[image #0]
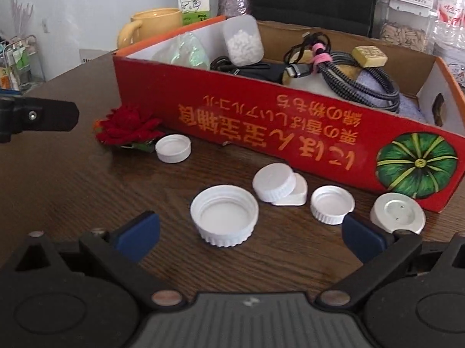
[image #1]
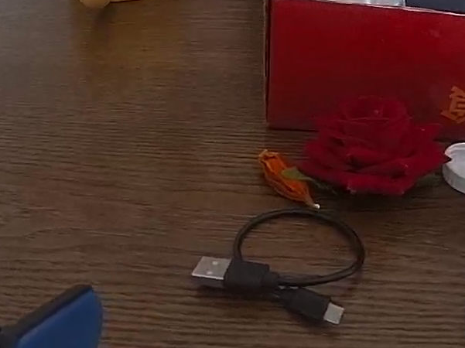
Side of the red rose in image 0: left.
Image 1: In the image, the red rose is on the right.
